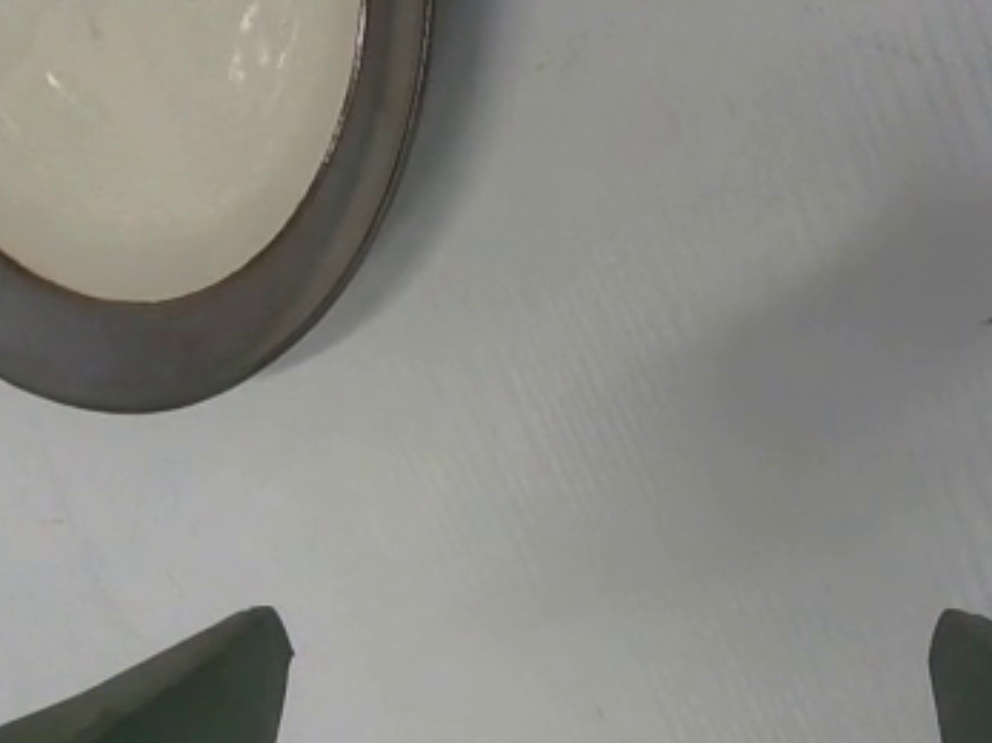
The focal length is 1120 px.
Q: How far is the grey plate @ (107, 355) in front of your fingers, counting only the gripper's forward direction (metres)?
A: 0.132 metres.
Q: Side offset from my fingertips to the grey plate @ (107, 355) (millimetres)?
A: Left: 129 millimetres.
